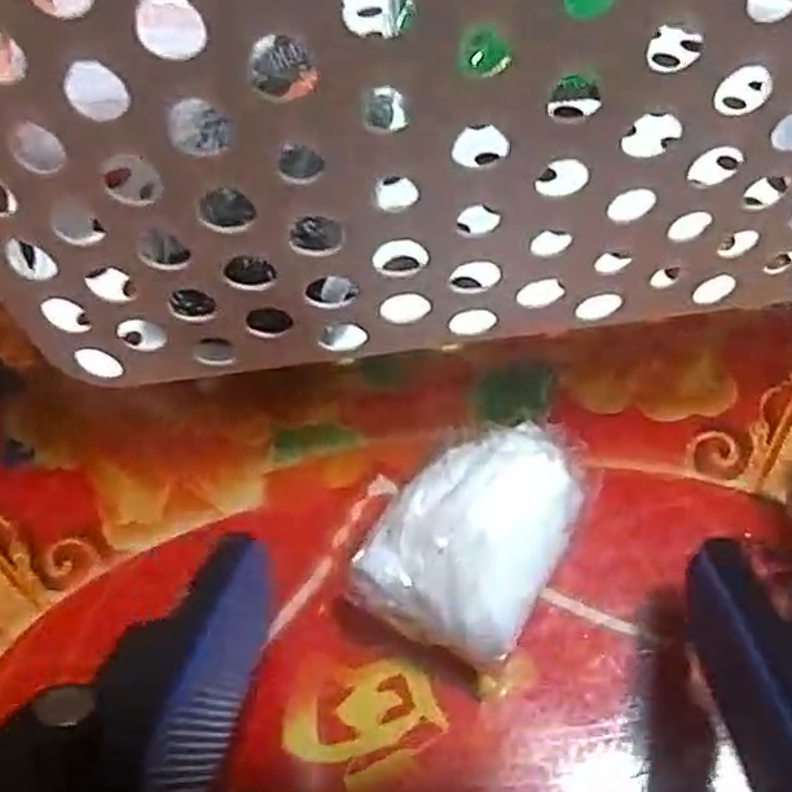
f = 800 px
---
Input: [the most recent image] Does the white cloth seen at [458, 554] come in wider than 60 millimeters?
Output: no
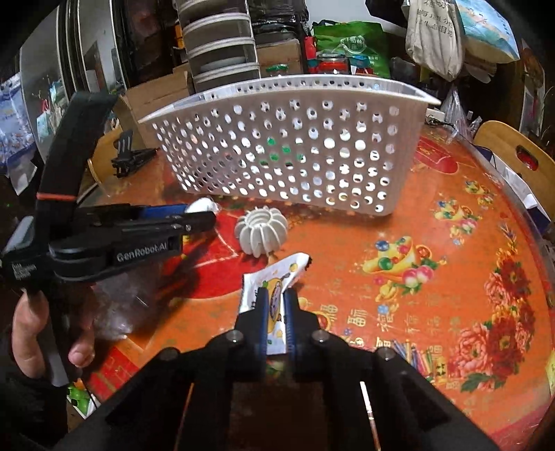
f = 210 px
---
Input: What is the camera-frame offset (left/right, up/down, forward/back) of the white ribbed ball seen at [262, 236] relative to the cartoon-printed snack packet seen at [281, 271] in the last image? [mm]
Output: 14 millimeters to the left, 24 millimeters up, 11 millimeters forward
